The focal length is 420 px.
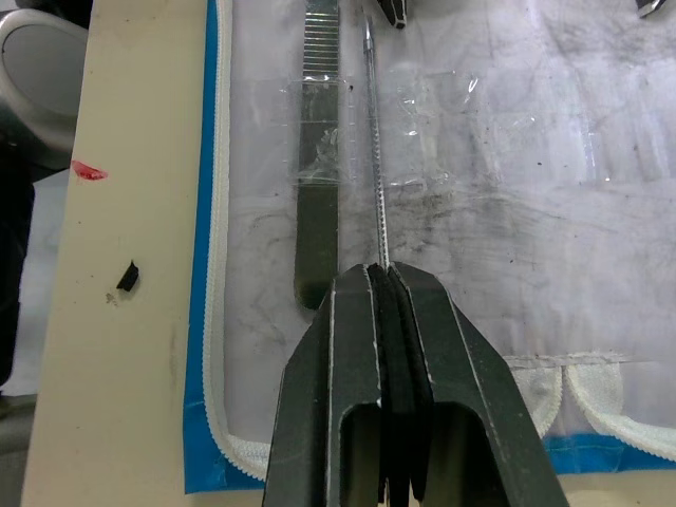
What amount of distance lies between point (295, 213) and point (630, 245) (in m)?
0.089

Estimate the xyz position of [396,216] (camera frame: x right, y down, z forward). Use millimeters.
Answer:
(14, -8, 110)

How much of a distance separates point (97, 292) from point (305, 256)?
5.6 centimetres

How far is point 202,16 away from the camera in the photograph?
126mm

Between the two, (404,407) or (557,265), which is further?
(557,265)

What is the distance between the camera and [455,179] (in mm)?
112

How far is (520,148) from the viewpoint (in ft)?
0.377

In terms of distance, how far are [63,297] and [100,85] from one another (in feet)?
0.202

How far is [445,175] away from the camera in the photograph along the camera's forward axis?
11.2 centimetres

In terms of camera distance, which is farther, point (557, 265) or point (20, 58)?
point (20, 58)

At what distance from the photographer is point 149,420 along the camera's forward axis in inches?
4.04

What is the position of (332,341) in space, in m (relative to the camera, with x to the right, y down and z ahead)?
(-0.001, 0.015, 0.065)

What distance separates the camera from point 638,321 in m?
0.105

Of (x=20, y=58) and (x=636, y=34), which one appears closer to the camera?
(x=636, y=34)

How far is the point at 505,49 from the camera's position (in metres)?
0.122

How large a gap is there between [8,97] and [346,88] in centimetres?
22.5

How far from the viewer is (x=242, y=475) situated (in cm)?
9.6
